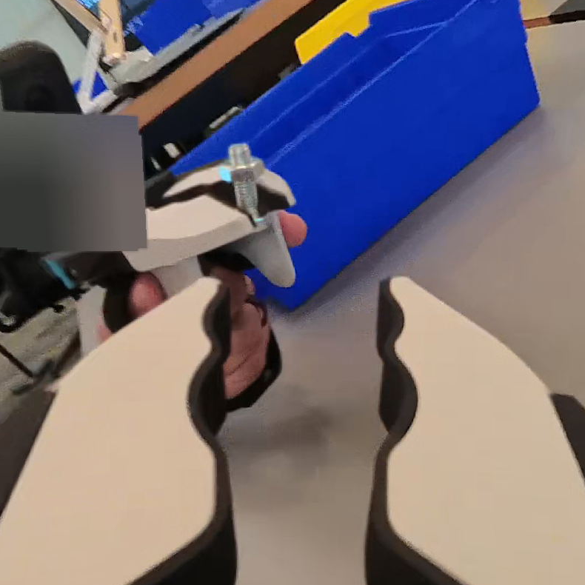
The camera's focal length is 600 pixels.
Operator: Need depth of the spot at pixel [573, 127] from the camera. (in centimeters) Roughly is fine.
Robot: Maybe 43 cm.
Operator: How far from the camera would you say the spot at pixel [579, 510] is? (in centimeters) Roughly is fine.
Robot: 7 cm, roughly.
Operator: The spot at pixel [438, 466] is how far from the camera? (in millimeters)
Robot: Somewhere near 78 mm.
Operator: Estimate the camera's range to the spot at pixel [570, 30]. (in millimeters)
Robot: It's 575 mm away.
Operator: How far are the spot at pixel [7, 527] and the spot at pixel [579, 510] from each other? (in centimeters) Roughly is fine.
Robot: It comes to 7 cm.
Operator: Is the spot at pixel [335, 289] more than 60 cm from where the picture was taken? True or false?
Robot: false
